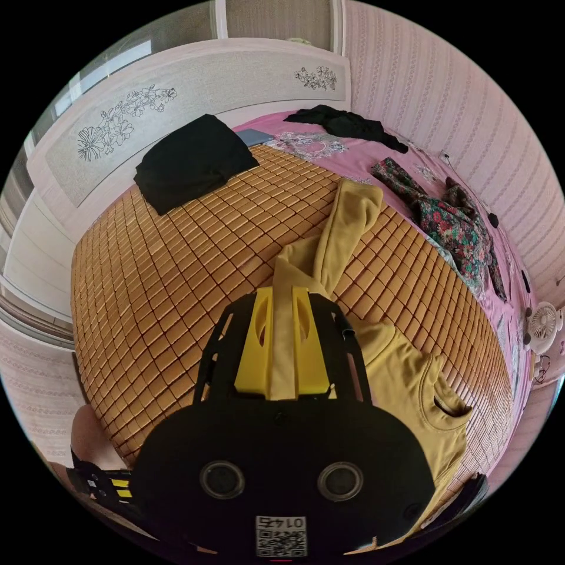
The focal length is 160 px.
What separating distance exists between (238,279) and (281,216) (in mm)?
125

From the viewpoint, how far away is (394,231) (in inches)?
9.80

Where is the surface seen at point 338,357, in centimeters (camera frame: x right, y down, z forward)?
(2.5, 3.1, 6.8)

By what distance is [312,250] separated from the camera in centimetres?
22.3

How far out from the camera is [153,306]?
0.643 feet

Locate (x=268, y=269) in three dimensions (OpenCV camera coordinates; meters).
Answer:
(-0.020, -0.024, 0.217)

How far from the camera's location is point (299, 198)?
0.273 metres

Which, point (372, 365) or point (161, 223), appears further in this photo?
point (161, 223)

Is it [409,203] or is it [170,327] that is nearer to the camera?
[170,327]

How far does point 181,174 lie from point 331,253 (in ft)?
1.122

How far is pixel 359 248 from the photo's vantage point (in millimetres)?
229

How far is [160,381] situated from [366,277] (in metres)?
0.311

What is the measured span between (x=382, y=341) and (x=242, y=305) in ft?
0.566

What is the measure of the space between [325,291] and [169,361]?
217 mm

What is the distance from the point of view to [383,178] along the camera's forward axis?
0.298m

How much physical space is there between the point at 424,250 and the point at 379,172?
8.89 inches

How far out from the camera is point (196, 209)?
0.268 m

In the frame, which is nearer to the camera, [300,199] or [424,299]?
[424,299]

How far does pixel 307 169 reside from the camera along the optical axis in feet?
1.036

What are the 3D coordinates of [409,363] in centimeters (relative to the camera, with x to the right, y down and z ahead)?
(16.6, 9.9, 16.4)

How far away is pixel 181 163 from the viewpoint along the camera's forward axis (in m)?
0.257
